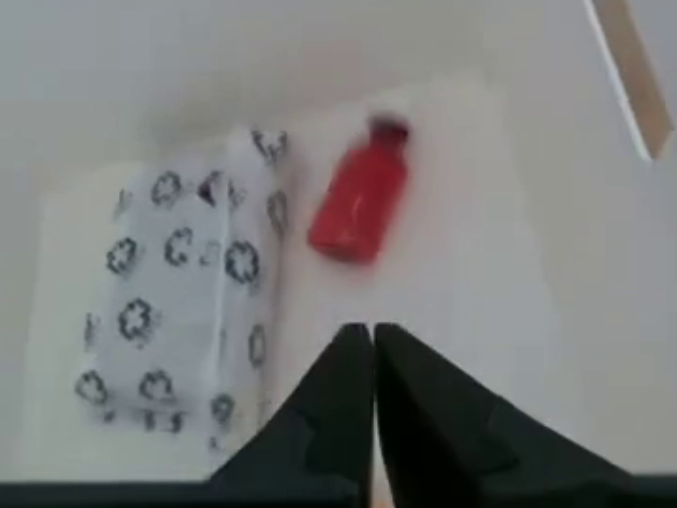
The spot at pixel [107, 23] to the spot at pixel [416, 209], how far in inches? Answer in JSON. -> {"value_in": 7.6}
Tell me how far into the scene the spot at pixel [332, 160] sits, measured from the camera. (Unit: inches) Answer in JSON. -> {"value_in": 14.6}
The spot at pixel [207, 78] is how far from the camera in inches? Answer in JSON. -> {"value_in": 13.6}
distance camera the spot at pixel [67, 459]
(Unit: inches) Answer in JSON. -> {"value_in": 13.3}
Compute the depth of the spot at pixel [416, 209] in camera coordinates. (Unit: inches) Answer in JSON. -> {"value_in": 13.9}
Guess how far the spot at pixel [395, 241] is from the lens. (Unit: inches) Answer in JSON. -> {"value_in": 13.8}
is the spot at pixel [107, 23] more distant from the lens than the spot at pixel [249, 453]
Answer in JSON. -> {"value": true}
